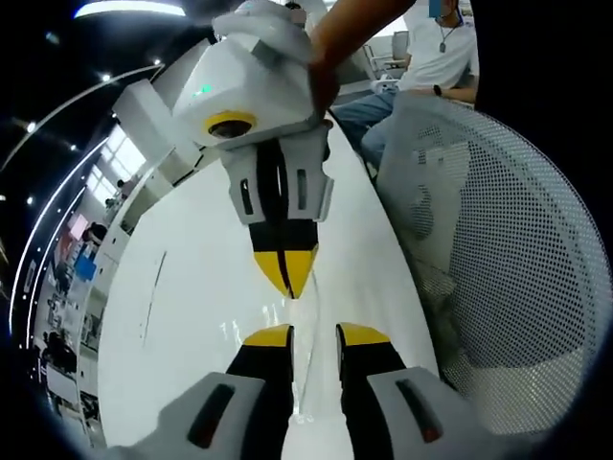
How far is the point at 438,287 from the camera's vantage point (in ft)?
0.626

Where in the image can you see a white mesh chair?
(508, 249)

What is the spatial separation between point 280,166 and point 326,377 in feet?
0.729

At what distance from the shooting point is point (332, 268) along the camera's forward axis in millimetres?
269

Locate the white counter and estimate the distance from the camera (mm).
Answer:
(182, 316), 320 mm

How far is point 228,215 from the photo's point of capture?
456 millimetres

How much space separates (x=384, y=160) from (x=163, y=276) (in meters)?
0.583

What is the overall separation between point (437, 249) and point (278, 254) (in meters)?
0.172

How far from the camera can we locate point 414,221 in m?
0.237

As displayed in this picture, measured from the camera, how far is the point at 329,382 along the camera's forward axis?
180mm

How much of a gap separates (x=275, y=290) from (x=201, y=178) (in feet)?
2.183

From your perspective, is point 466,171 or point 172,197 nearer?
point 466,171

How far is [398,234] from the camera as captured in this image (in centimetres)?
27.2

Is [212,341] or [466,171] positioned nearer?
[466,171]

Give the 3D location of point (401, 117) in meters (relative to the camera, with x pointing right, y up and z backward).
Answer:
(0.119, 0.149, -0.220)

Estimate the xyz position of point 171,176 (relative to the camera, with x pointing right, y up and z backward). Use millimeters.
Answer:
(-2483, 950, -2890)

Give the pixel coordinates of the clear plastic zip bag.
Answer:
(305,369)

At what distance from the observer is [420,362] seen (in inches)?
6.14

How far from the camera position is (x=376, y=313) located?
0.690ft
